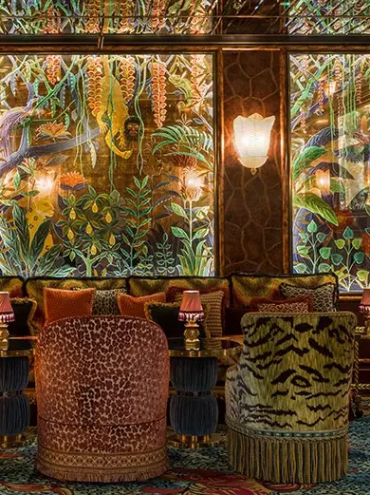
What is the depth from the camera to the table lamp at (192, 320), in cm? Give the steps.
Edges: (193, 289), (186, 350)
Actual span across the view ~ 37.5 cm
Span in pixels = sqrt((193 - 186)**2 + (350 - 289)**2) = 61 px
Focal length ~ 740 px
Distance = focal length * actual span / span in pixels = 740 * 37.5 / 61 = 454.9 cm
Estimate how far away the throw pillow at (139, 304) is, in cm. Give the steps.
Edges: (116, 301), (165, 301)
Actual span across the view ~ 38.3 cm
Span in pixels = 165 - 116 = 49 px
Distance = focal length * actual span / span in pixels = 740 * 38.3 / 49 = 578.4 cm
